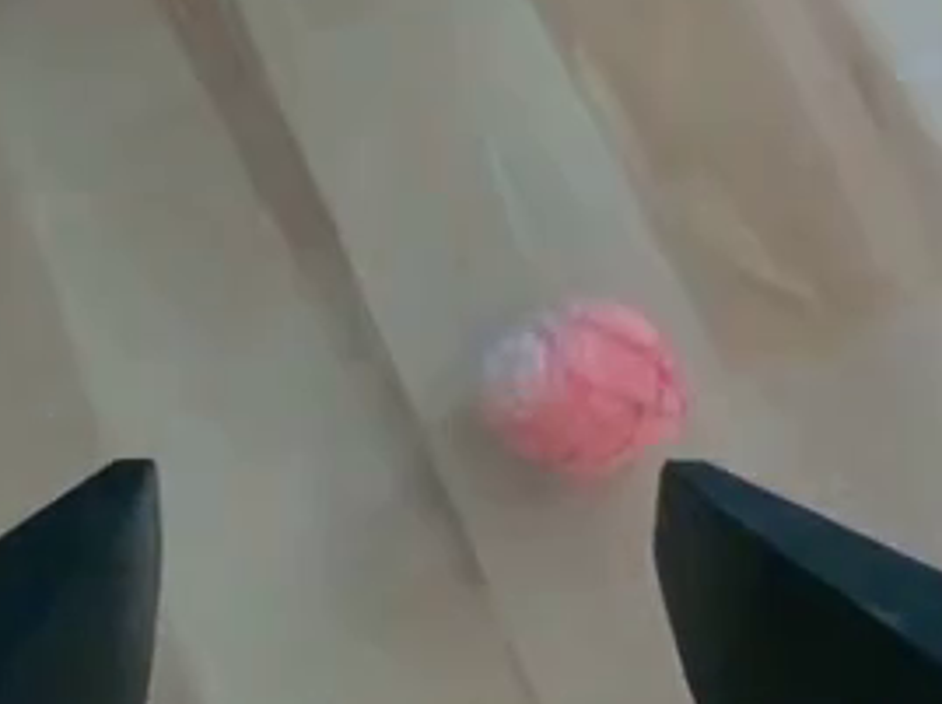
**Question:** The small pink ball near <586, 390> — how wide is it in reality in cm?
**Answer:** 2.8

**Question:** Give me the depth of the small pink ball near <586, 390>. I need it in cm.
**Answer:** 15.4

